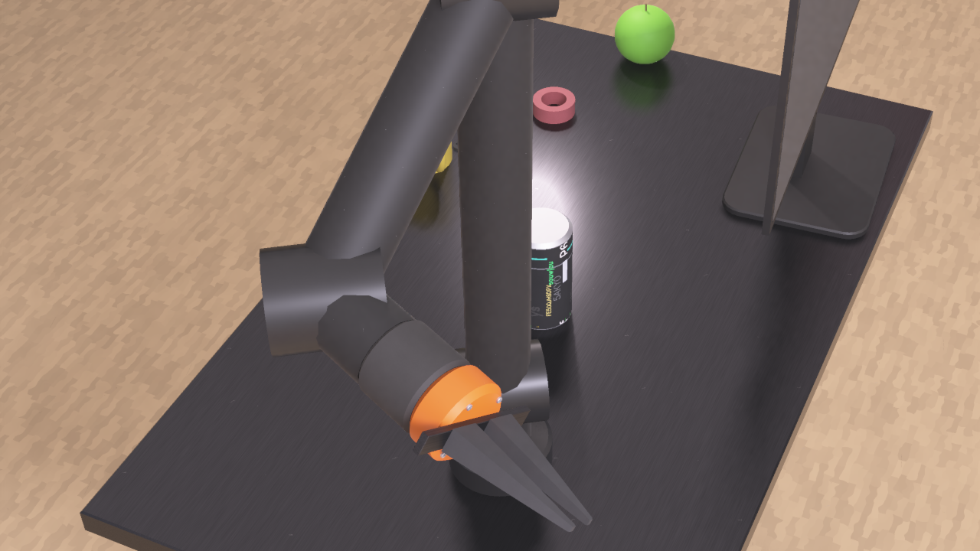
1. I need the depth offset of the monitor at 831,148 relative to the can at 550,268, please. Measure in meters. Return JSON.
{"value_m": 0.27}
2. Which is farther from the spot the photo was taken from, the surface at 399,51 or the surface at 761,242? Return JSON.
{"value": "surface at 399,51"}
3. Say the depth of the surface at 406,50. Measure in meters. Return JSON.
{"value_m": 1.09}
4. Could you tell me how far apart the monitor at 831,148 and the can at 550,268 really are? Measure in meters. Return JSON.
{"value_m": 0.47}
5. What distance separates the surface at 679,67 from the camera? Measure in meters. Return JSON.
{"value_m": 2.01}
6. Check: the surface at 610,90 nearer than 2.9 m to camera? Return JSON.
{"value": true}
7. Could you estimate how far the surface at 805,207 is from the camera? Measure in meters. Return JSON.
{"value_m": 1.77}
